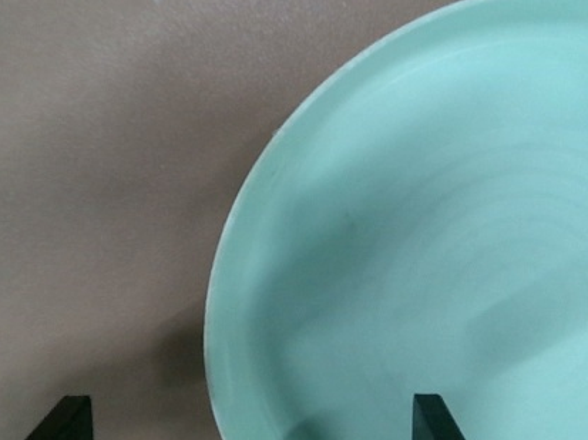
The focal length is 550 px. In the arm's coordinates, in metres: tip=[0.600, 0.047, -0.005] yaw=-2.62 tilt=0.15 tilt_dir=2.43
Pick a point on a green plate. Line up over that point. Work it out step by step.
Green plate: pixel (490, 222)
Spot straight below the gripper: (253, 408)
Error right in the image: about 0.068 m
Error up in the image: about 0.056 m
Image right, in the arm's axes = (cos(yaw), sin(yaw)) = (cos(-2.62), sin(-2.62)) = (-0.867, -0.498)
Image up, in the arm's axes = (-sin(yaw), cos(yaw)) = (0.498, -0.867)
Move = error right * image right + error up * image up = 0.068 * (-0.867, -0.498) + 0.056 * (0.498, -0.867) = (-0.031, -0.082) m
Goal = tip + move = (0.600, 0.047) + (-0.031, -0.082) = (0.569, -0.035) m
Distance to move = sqrt((-0.031)^2 + (-0.082)^2) = 0.088 m
Lined up already (within 0.02 m)? 0.088 >= 0.02, so no
